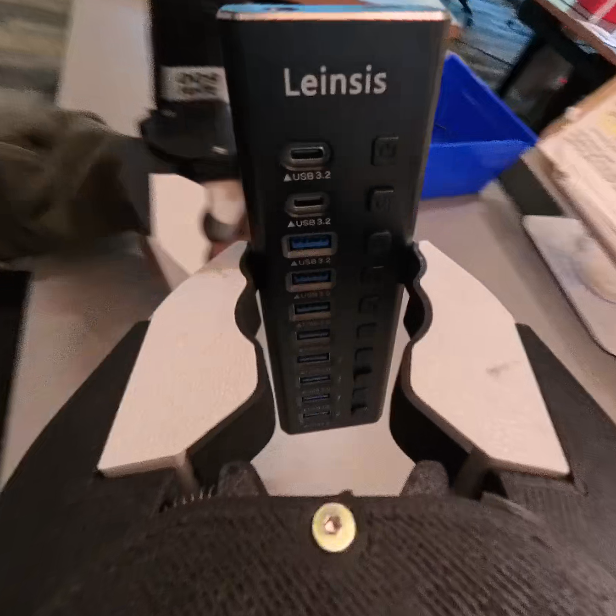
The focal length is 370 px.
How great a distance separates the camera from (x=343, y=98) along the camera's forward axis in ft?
0.263

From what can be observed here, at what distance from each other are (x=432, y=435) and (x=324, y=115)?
0.238 feet

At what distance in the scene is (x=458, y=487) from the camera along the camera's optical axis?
0.227 feet

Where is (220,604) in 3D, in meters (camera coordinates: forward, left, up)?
(0.048, 0.010, -0.034)

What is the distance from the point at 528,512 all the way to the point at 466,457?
11mm

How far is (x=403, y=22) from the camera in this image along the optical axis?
2.76 inches

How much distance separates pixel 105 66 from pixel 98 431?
53.2 centimetres

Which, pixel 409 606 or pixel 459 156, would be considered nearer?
pixel 409 606

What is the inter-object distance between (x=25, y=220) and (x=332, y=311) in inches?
10.17

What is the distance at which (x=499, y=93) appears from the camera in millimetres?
2235

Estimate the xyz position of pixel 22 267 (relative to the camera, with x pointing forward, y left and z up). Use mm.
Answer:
(321, 232, 37)

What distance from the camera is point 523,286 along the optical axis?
1.456 ft

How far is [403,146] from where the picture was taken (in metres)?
0.089

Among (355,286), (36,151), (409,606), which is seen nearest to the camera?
(409,606)

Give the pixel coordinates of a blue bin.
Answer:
(474, 138)

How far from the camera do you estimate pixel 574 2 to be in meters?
1.660

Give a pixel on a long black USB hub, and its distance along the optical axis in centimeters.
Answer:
[336,114], 8.2 centimeters

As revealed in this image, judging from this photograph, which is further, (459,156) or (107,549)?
(459,156)

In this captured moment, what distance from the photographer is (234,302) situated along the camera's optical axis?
9.8cm
